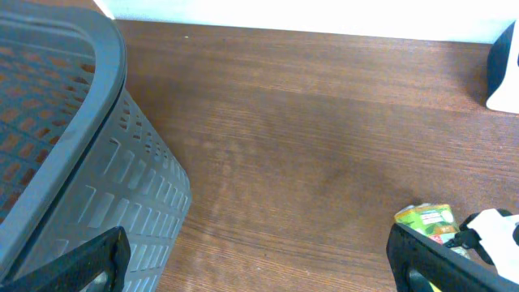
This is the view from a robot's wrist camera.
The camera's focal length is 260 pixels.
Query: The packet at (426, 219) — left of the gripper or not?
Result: No.
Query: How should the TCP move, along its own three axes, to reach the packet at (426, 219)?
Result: Right 204 mm, down 148 mm, forward 178 mm.
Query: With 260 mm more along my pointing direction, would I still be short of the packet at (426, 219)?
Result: No.
